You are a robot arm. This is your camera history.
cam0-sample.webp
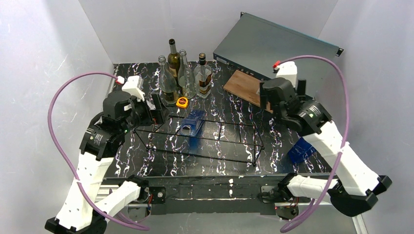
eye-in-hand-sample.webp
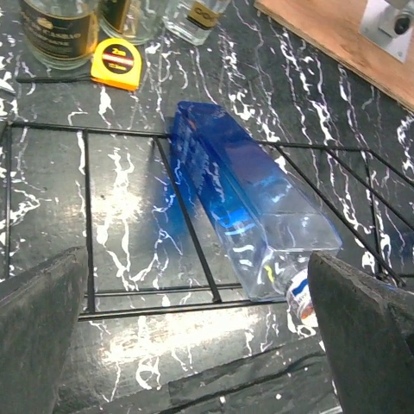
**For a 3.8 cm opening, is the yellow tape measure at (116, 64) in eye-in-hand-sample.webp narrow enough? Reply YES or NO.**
NO.

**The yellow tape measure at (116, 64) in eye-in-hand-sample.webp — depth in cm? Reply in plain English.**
Estimated at 44.9 cm.

